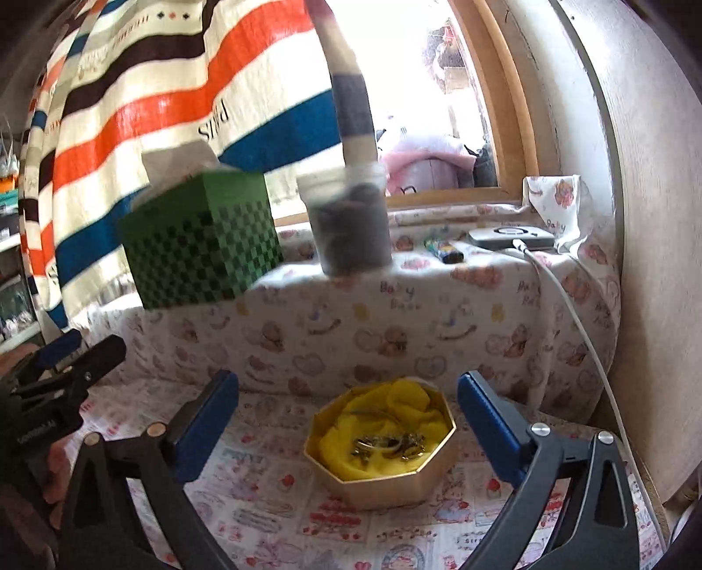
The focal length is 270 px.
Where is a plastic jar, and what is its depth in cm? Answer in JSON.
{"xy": [345, 201], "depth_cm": 23.9}
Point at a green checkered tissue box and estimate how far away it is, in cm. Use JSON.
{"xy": [203, 240], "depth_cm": 23.4}
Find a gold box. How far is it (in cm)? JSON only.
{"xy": [408, 487], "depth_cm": 14.5}
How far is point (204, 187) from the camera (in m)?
0.21
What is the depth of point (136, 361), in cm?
38.0
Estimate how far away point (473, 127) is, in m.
0.35
